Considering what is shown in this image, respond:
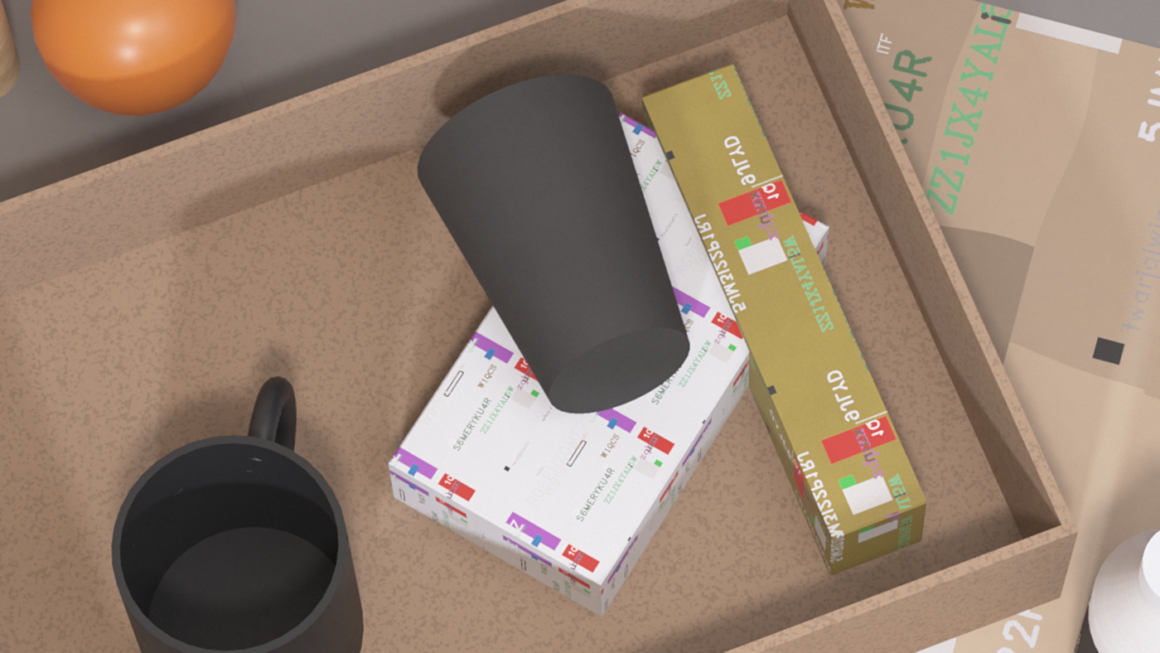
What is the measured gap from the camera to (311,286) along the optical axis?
1680 millimetres

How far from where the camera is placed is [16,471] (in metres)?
1.654

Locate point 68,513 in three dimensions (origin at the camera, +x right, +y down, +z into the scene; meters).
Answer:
(-0.190, 0.069, 1.648)

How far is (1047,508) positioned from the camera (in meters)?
1.577

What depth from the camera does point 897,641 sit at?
1.604 metres

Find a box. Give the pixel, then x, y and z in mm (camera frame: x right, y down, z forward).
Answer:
(789, 325), at (77, 0, 1623)

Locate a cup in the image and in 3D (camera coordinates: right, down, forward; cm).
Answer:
(560,238), at (-0.7, -3.2, 158.5)

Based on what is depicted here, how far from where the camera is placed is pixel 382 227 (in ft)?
5.539

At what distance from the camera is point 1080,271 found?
5.513ft

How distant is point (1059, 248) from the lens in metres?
1.684

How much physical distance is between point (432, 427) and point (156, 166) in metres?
0.140

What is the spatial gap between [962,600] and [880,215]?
0.560 ft

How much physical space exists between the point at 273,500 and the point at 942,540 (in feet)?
0.812

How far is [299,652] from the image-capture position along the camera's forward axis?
1.546 meters

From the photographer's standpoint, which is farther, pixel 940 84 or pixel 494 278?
pixel 940 84

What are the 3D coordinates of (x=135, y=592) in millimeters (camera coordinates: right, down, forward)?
(-159, 95, 1589)

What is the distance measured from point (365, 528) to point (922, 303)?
22.5cm
